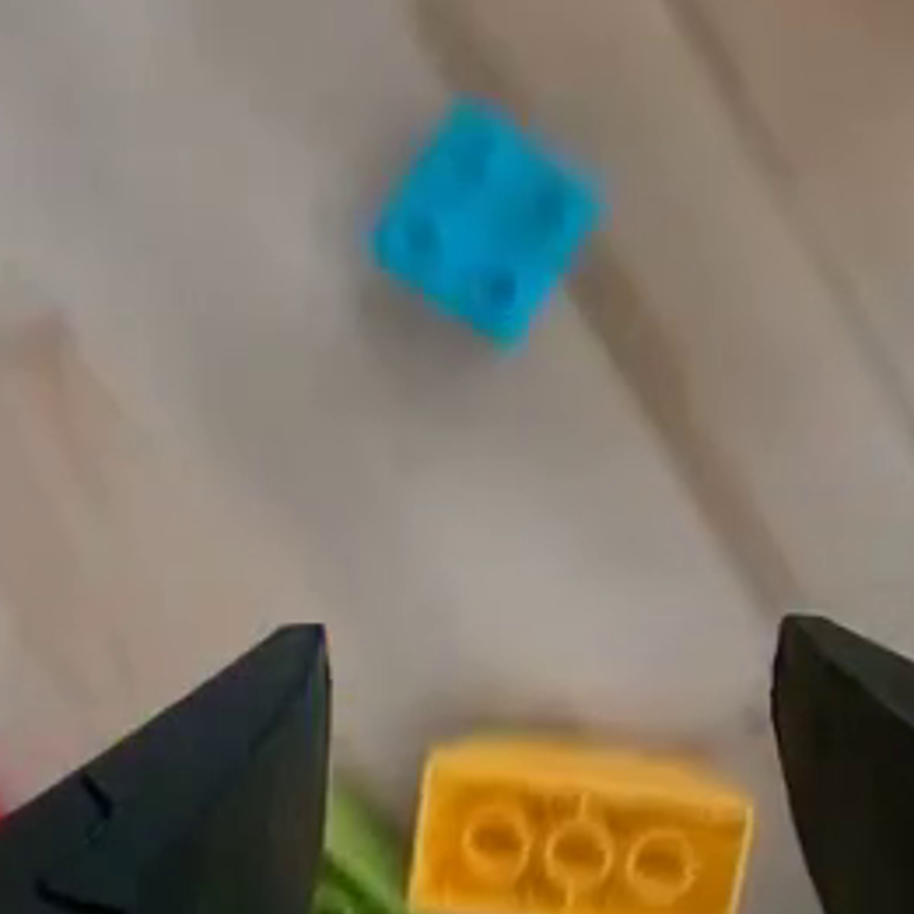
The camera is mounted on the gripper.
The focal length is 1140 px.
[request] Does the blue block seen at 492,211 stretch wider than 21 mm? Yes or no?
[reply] Yes
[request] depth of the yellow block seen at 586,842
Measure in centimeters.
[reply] 22.9
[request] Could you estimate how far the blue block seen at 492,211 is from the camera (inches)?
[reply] 8.0
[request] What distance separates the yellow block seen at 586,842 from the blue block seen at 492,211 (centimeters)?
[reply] 12.4
